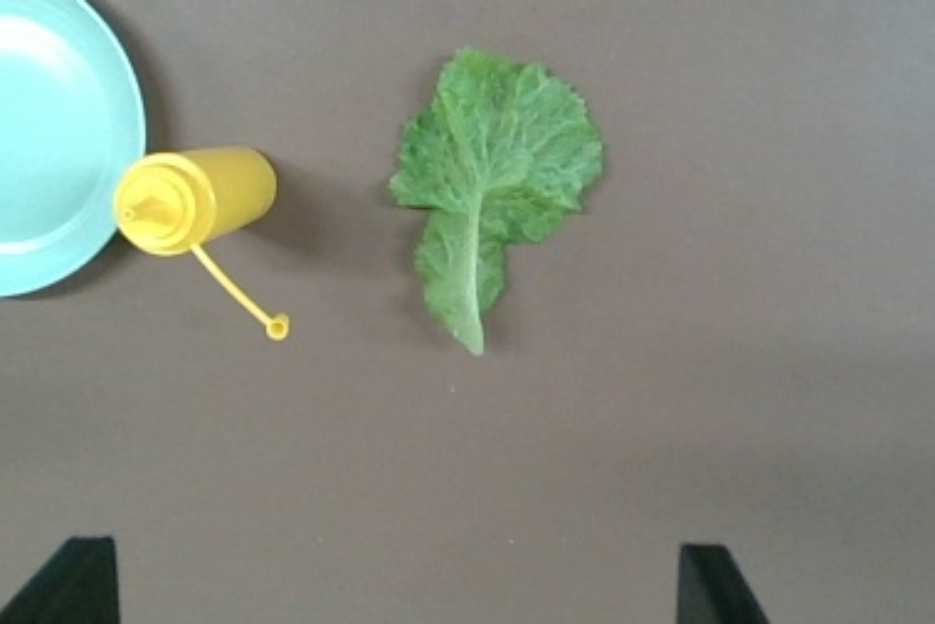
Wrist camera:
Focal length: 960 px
<question>After a 100 millimetres push forward along its pointing axis, is the end effector still shy of the yellow squeeze bottle at (181,201)? Yes or no?</question>
<answer>yes</answer>
<question>Vertical misalignment, gripper frame, to the yellow squeeze bottle at (181,201): how much and which way?</question>
<answer>37 millimetres up</answer>
<question>Tell me whether the leaf at (499,154) is above or below the gripper axis in the wrist view, and how far.</question>
<answer>51 millimetres up</answer>
<question>The yellow squeeze bottle at (181,201) sits on which side of the fingers, left or right?</question>
<answer>left</answer>
<question>Which way must you shift to be aligned with the leaf at (499,154): left or right?</question>
<answer>right</answer>
<question>Is the gripper going to be short of the leaf at (499,154) even after moving 230 millimetres in the direction it points? Yes or no?</question>
<answer>yes</answer>
